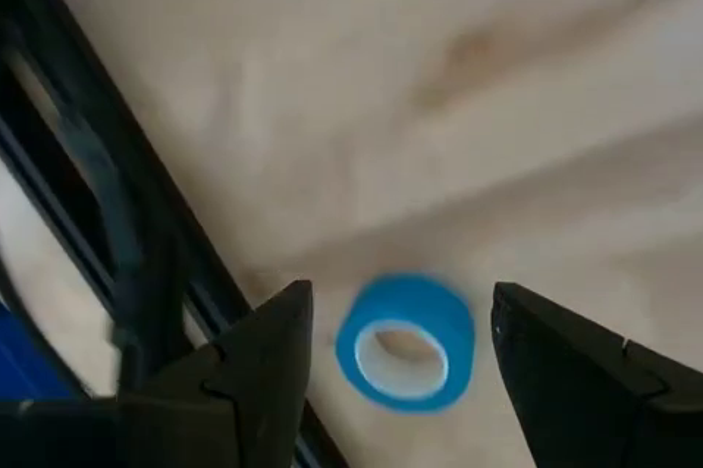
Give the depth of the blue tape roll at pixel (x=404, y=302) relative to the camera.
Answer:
21.6 centimetres
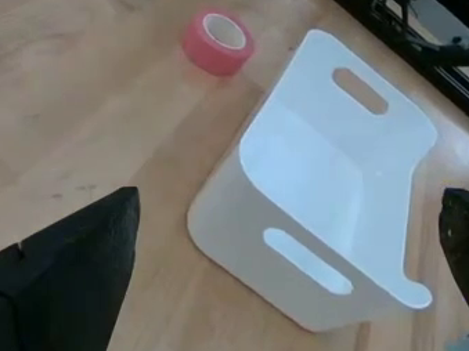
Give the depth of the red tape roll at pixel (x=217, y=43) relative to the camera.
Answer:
37.8 centimetres
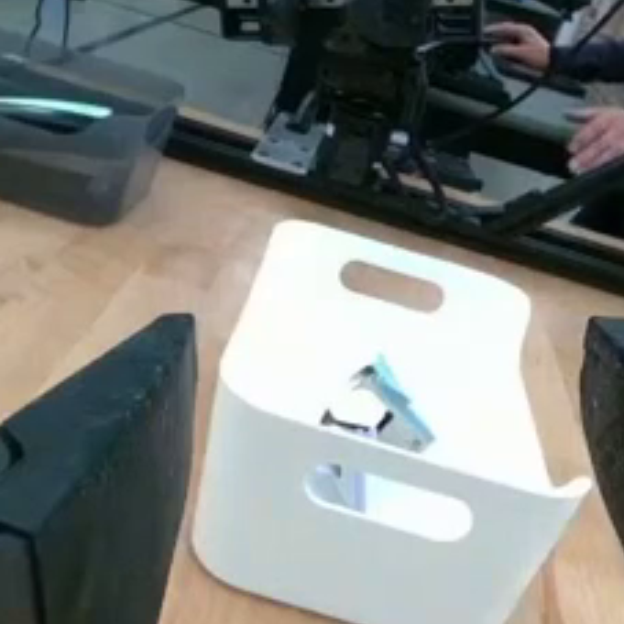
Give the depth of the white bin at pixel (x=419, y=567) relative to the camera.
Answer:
31.6 centimetres
